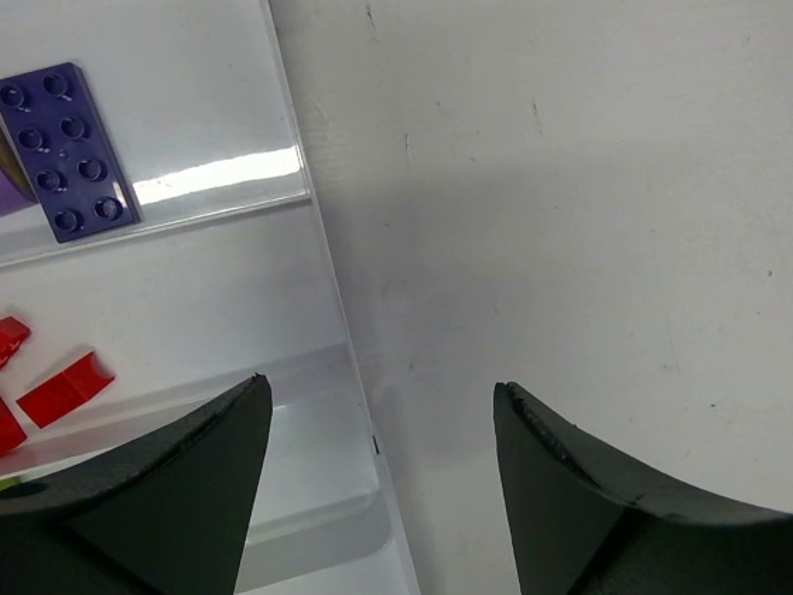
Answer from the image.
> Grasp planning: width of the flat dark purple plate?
Around 1.3 in
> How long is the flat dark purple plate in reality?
Around 2.5 in
